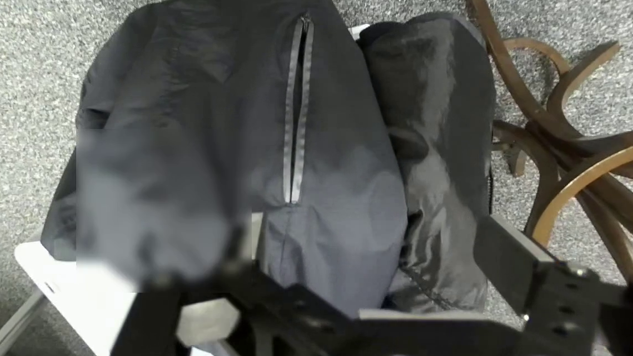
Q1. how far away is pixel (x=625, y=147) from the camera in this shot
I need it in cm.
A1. Pixel (x=625, y=147) sits about 45.3 cm away.

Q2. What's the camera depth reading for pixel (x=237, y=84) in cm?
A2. 33.1 cm from the camera.

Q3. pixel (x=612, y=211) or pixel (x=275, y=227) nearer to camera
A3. Should be pixel (x=275, y=227).

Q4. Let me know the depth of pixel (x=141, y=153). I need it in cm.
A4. Its depth is about 29.4 cm.

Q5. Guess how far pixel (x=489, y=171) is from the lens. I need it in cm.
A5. The camera is 38.9 cm from pixel (x=489, y=171).

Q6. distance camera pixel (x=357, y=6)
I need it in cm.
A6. Roughly 89.9 cm from the viewpoint.

